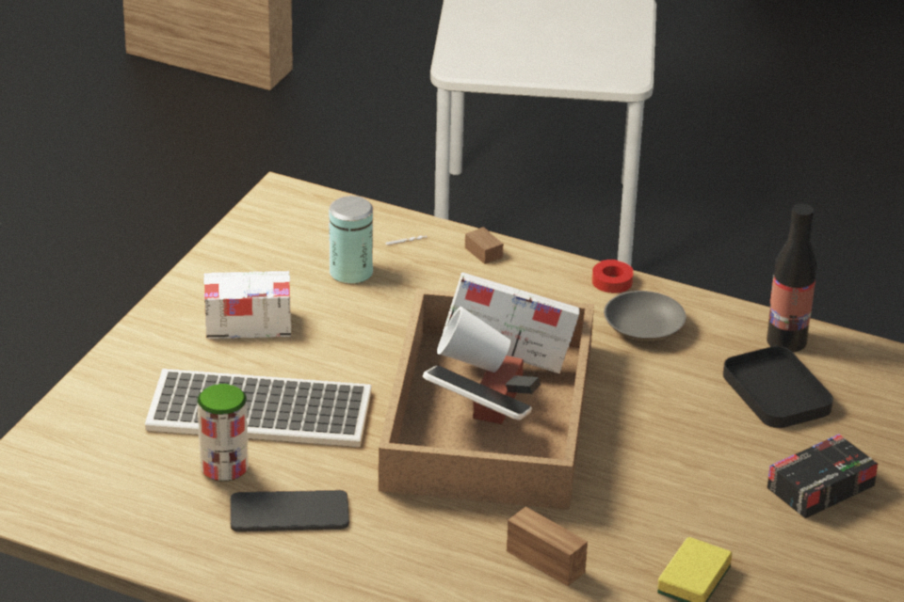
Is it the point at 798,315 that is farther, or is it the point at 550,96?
the point at 550,96

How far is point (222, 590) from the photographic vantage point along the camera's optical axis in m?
3.191

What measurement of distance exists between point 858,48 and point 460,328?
9.099ft

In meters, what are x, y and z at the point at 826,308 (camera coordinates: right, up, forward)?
(0.764, -0.014, 5.078)

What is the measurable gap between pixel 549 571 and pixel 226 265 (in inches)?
33.33

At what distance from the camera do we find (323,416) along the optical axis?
11.379 ft

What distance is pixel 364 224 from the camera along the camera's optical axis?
12.168 ft

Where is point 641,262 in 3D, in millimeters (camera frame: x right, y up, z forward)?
(397, 80, 5198)

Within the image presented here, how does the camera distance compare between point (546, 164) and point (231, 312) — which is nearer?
point (231, 312)

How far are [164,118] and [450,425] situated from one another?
232.6cm

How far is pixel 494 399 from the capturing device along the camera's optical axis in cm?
342.0

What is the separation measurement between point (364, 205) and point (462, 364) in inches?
11.92

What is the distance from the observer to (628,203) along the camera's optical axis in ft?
16.477

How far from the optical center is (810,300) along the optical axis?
11.841ft

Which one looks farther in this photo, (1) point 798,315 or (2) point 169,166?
(2) point 169,166

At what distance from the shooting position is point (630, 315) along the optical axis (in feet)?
12.171

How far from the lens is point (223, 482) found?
3.371 m
